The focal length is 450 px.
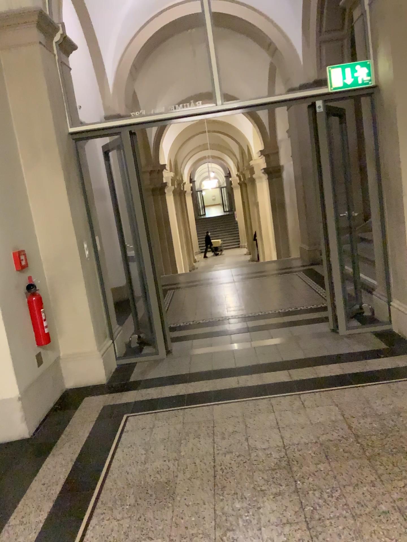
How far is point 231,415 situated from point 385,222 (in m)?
2.25

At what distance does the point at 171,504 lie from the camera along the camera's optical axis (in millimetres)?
2170

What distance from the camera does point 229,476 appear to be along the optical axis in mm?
2314

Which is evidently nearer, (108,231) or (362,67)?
(362,67)

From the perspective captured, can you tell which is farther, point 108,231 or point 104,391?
point 108,231

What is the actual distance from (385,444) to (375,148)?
2.66 m

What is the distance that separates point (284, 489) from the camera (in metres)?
2.16

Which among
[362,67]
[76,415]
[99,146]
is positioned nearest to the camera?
[76,415]

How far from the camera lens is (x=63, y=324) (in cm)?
385

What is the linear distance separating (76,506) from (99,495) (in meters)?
0.12

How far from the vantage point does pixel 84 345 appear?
3873 millimetres

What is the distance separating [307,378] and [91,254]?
2103 mm

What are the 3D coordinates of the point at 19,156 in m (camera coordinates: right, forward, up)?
(-1.43, 3.50, 0.84)

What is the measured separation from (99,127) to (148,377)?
2.21 m

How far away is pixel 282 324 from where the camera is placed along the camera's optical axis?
15.7ft

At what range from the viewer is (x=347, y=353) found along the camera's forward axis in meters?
3.70

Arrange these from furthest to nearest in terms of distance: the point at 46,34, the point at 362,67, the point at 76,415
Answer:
1. the point at 362,67
2. the point at 46,34
3. the point at 76,415

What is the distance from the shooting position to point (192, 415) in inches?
120

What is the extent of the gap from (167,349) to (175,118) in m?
2.18

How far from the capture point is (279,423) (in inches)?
109

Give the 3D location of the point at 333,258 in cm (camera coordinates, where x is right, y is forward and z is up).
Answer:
(118, 407, 6)

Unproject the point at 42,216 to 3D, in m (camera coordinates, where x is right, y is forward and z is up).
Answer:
(-1.31, 3.68, 0.40)
